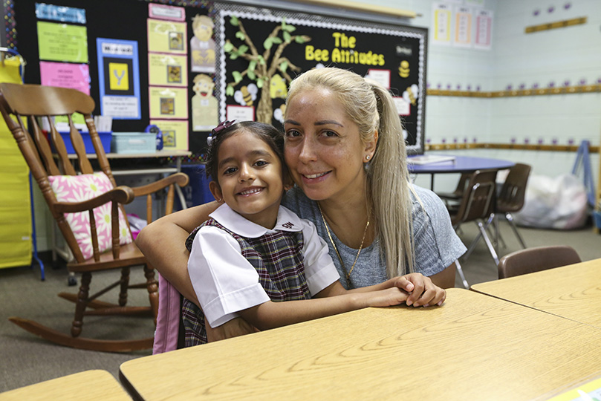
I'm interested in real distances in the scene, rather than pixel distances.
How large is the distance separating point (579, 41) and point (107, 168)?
5184 millimetres

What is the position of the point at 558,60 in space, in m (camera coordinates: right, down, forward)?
(2.90, -1.58, 5.62)

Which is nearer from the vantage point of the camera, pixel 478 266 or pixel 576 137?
pixel 478 266

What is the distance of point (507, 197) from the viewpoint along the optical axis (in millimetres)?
4188

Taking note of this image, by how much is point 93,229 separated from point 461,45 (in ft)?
16.6

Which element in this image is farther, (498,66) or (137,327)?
(498,66)

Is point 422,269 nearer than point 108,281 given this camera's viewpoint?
Yes

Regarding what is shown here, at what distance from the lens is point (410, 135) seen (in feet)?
18.4

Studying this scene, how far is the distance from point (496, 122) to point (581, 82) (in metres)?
1.09

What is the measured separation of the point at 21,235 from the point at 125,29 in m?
1.74

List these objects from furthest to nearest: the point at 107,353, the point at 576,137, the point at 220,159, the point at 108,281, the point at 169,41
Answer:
the point at 576,137 > the point at 169,41 > the point at 108,281 > the point at 107,353 > the point at 220,159

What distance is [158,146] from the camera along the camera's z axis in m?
3.93

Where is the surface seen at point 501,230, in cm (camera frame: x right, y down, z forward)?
(212, 32, 525)

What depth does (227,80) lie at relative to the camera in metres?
4.40

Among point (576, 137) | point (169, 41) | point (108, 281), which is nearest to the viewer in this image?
point (108, 281)

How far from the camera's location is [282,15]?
4.61 m

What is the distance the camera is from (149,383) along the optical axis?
2.10 ft

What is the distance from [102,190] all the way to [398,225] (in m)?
1.79

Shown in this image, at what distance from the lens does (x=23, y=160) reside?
3428mm

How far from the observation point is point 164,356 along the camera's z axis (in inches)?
28.6

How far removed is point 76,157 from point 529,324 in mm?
3089

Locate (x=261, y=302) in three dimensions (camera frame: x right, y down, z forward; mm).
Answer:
(-79, 205, 1001)

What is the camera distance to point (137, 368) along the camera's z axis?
0.68 meters
